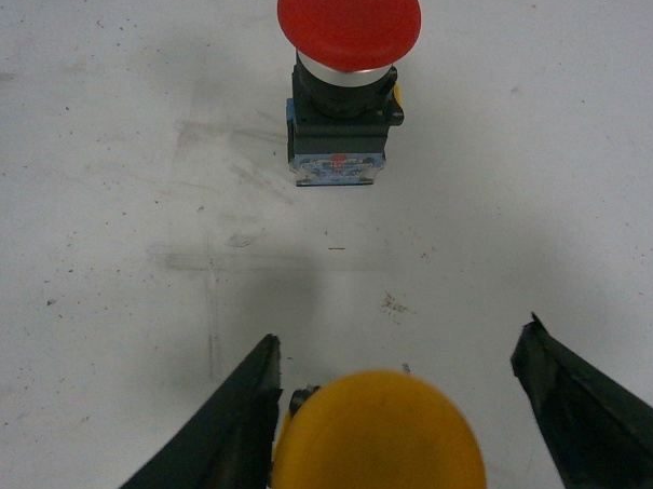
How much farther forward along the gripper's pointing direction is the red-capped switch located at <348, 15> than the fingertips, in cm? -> 5.0
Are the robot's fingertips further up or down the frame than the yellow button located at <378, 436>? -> up
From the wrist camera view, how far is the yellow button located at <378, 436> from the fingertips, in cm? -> 3.0
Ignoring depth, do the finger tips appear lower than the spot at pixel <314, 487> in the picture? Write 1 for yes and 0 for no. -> 0
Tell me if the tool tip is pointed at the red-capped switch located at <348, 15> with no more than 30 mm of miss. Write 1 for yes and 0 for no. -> 0
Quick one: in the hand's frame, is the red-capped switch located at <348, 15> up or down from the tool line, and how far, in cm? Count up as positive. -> 6.5
